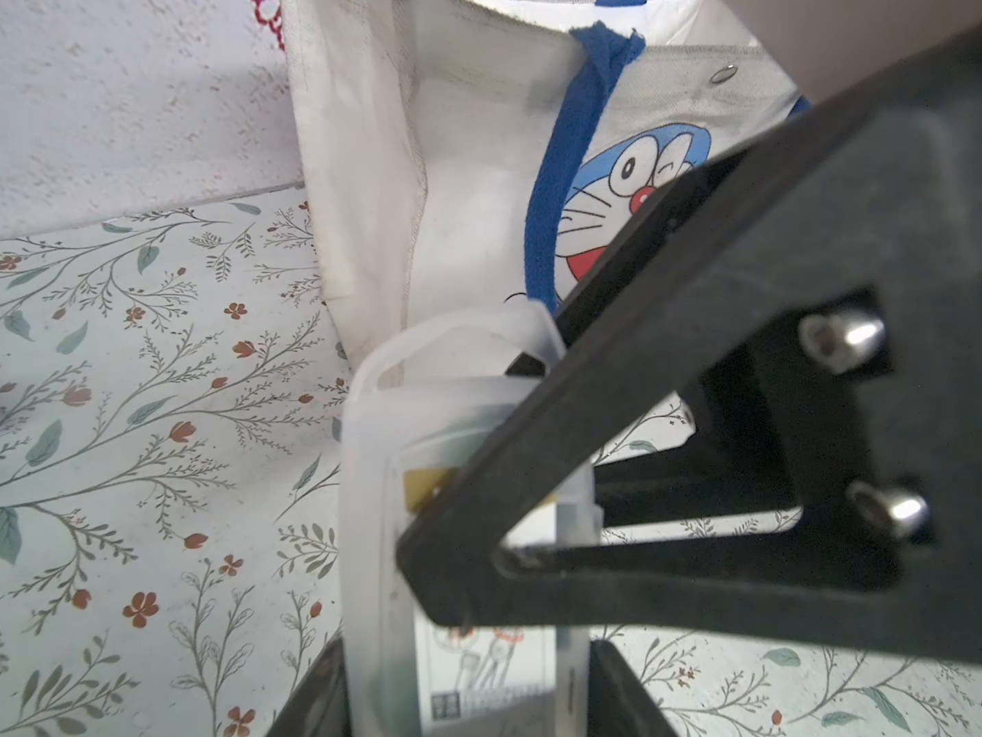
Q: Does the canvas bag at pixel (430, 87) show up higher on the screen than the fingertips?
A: Yes.
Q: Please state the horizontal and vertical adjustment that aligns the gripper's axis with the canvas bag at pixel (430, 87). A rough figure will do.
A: To line the gripper up with the canvas bag at pixel (430, 87) in its own frame, it should move 2 centimetres left and 11 centimetres up.
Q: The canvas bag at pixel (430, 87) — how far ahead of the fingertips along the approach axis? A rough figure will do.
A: Along the tool axis, the canvas bag at pixel (430, 87) sits beyond the tool tip by 14 centimetres.
